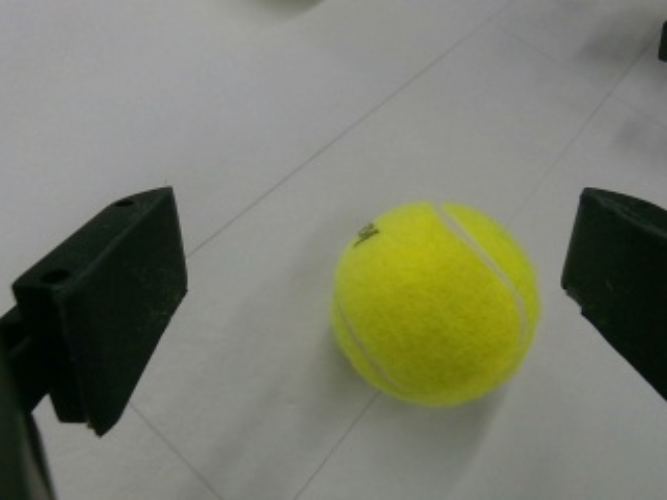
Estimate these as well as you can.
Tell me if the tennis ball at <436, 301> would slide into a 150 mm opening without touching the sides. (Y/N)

Y.

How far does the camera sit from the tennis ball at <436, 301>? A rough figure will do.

Around 122 mm.

